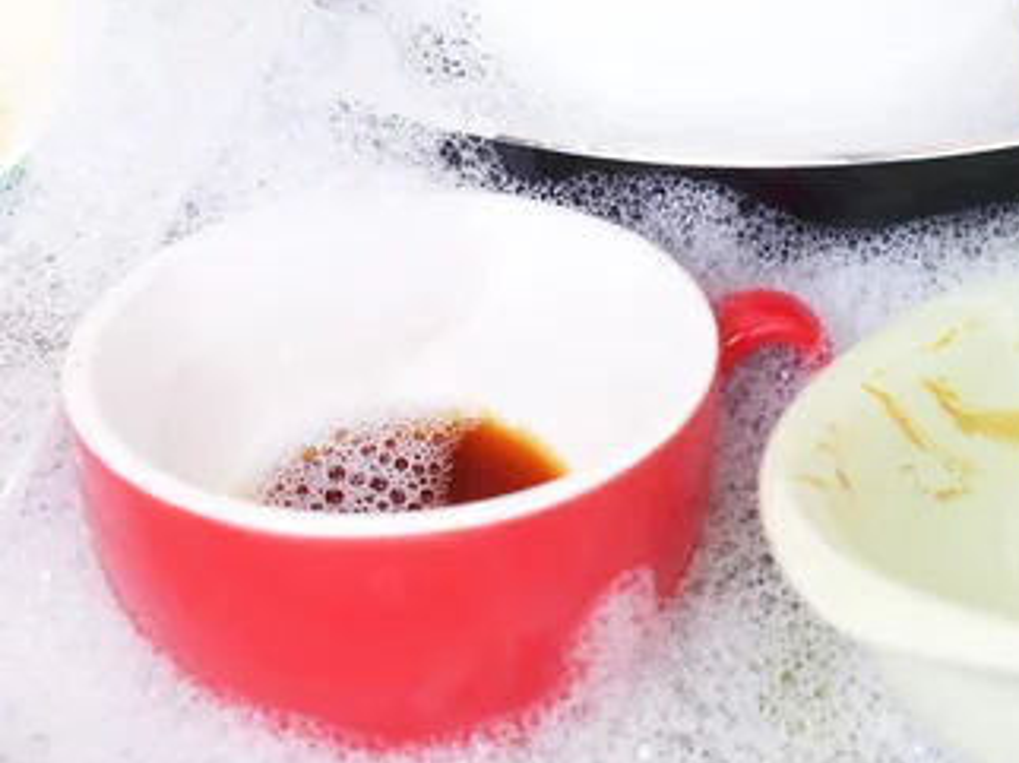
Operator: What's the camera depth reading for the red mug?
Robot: 57.4 cm from the camera.
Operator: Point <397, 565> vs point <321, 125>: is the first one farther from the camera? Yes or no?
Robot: no
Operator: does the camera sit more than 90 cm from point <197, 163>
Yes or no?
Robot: no
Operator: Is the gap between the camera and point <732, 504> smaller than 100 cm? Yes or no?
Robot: yes
